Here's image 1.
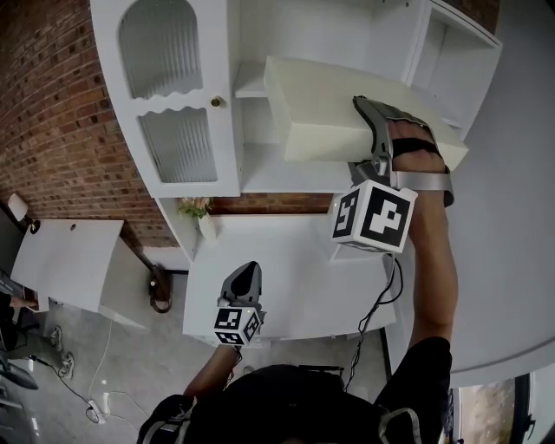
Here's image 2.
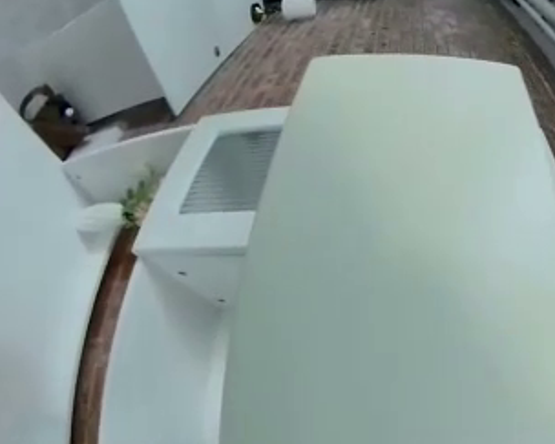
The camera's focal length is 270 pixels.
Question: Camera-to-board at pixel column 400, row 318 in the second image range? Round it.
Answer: 5 cm

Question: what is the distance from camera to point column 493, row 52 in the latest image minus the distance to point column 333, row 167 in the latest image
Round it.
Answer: 108 cm

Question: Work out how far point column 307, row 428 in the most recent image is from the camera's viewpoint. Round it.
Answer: 5 cm

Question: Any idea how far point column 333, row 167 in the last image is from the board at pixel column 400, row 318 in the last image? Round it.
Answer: 5 cm

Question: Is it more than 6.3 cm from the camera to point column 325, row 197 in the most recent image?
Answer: yes

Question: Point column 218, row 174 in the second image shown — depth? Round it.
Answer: 47 cm

